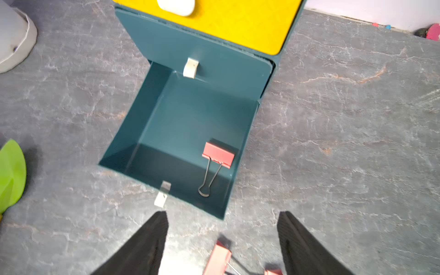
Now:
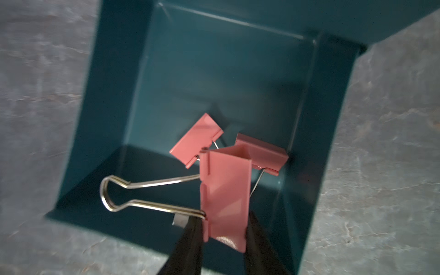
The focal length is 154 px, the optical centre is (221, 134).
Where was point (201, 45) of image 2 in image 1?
[193, 95]
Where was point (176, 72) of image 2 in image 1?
[176, 108]
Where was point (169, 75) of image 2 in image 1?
[172, 109]
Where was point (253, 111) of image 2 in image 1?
[219, 133]
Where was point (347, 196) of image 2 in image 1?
[273, 191]
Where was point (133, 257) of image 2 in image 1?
[126, 224]
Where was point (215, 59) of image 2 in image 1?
[199, 103]
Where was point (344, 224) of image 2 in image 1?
[271, 209]
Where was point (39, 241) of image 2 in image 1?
[60, 207]
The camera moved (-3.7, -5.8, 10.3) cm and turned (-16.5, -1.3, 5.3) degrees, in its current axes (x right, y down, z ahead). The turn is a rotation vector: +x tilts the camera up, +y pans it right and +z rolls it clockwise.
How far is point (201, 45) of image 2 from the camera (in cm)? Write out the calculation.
Same point in image 1: (193, 95)
Lens distortion: small, but non-square pixels can throw off triangulation
Depth by eye: about 16.8 cm
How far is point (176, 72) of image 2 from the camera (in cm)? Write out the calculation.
Same point in image 1: (176, 108)
Lens distortion: small, but non-square pixels can throw off triangulation
Depth by eye: about 17.0 cm
